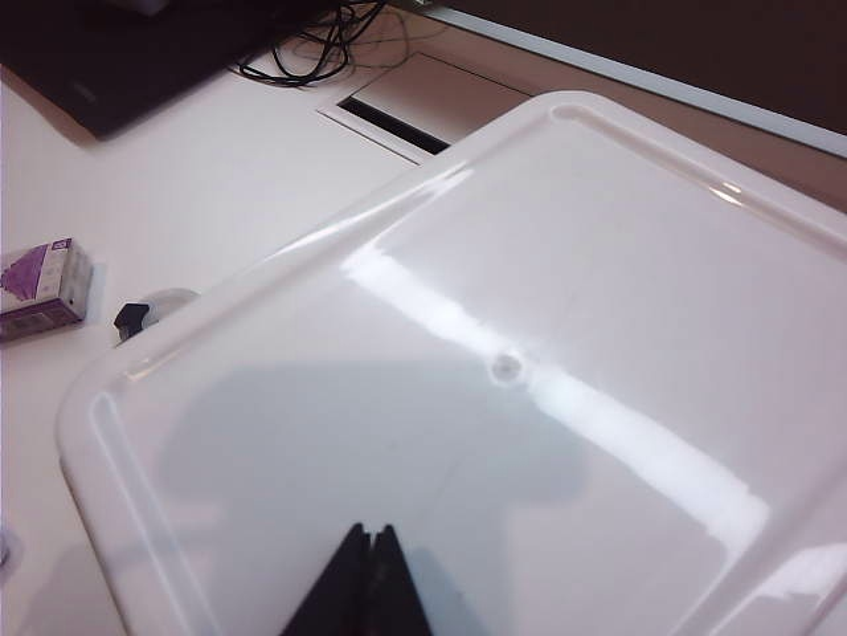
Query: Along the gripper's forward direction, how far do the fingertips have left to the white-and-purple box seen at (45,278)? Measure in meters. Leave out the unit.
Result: 0.254
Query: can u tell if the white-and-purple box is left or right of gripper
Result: left
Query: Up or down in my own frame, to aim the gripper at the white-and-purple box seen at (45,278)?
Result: down
